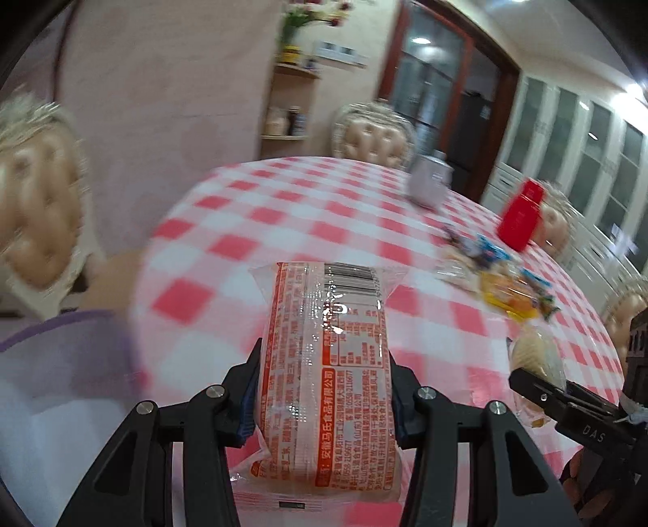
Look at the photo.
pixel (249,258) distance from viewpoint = 11.6 inches
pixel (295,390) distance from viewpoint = 3.1 inches
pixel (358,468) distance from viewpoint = 2.4 inches
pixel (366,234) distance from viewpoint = 16.1 inches
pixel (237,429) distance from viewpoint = 2.5 inches
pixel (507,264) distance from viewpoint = 13.6 inches
